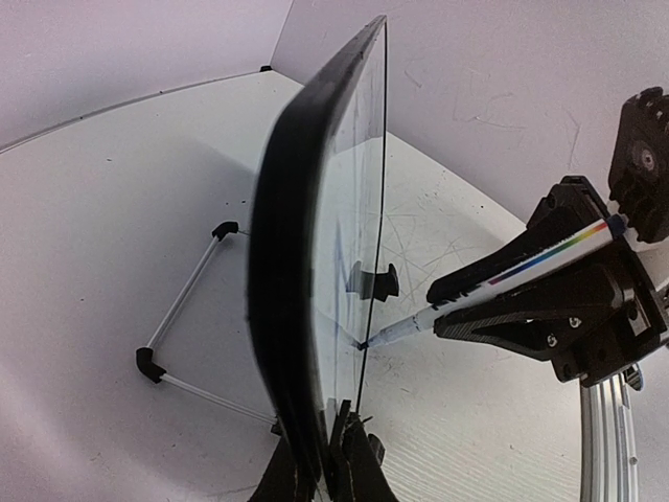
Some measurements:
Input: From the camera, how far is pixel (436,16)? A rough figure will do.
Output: Around 54 centimeters.
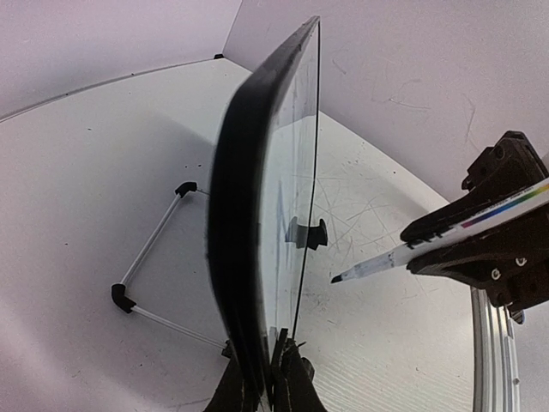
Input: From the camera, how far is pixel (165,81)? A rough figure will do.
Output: Around 50 centimeters.
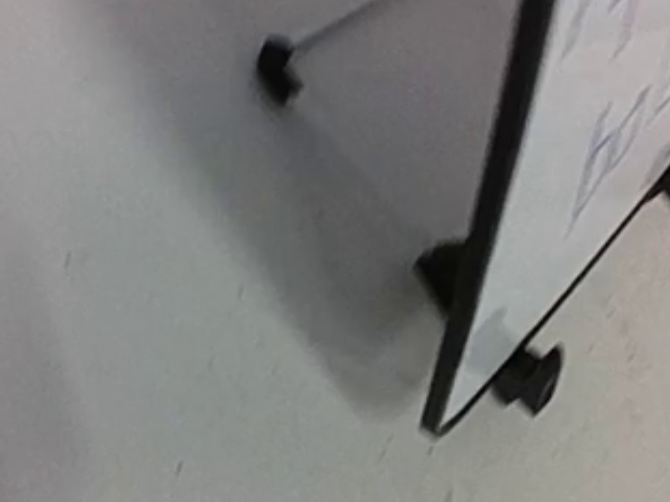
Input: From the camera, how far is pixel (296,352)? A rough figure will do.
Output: Around 25 centimeters.
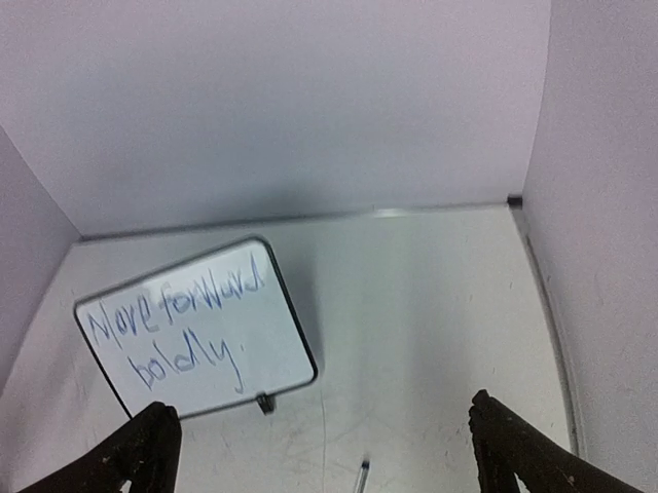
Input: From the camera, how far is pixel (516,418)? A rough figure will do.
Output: Around 8 centimeters.
